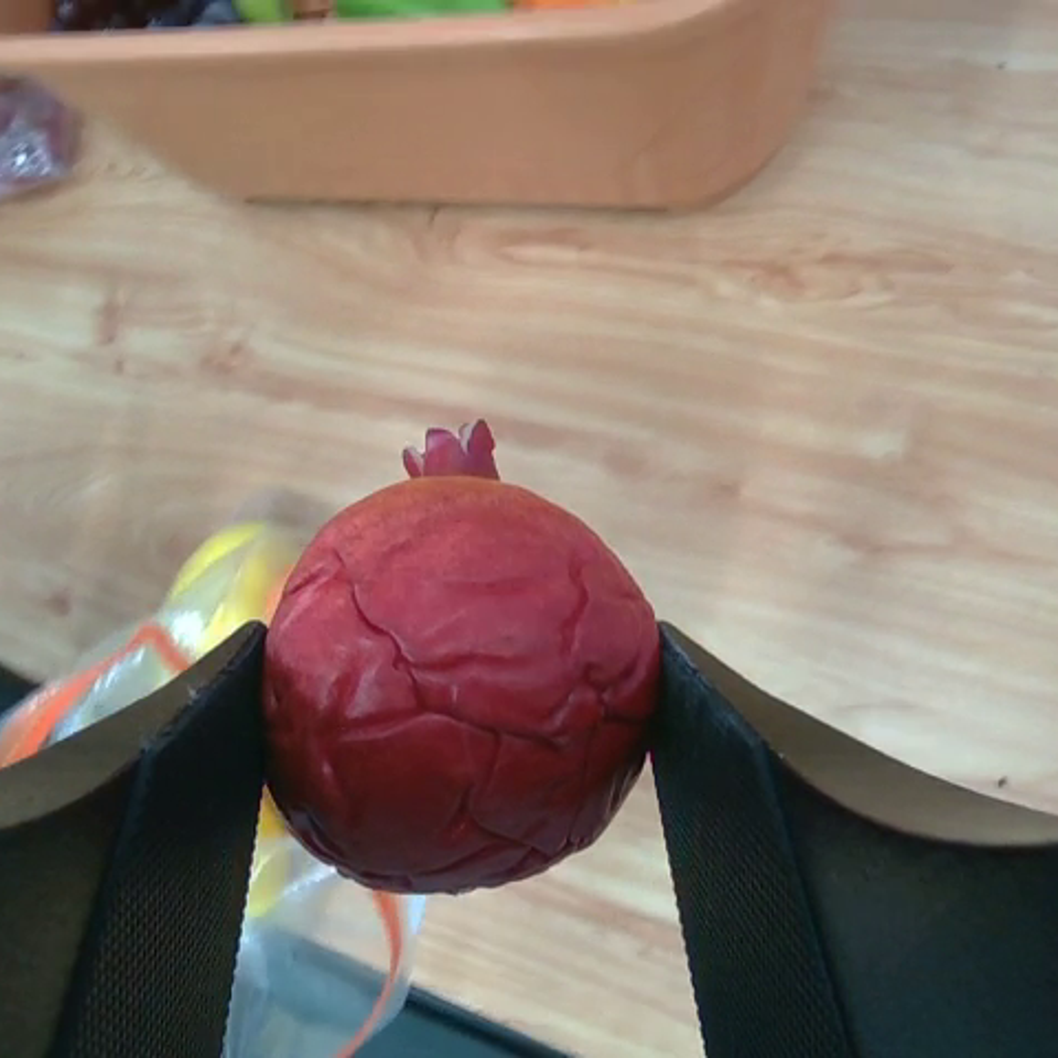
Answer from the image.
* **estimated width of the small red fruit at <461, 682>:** 0.063 meters
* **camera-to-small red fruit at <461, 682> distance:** 0.113 meters
